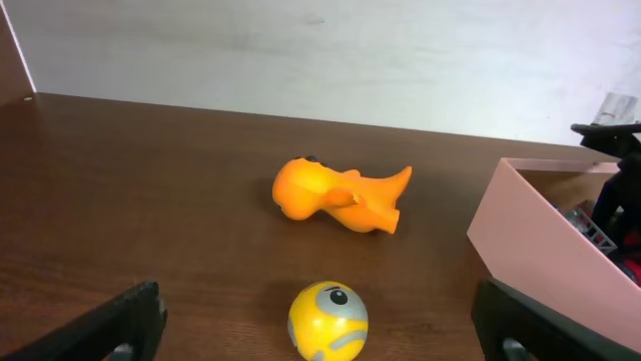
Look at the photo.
In a NumPy image array indexed as img[row, col] with row 0 at the top, is the row index of the small yellow ball toy at (328, 312) larger than that of the orange toy at (357, 199)?

yes

Plotting raw top-origin pixel (x, y) centers on a standard y-up chart, which point sits nearer the chart's top, the small yellow ball toy at (328, 312) or the orange toy at (357, 199)?

the small yellow ball toy

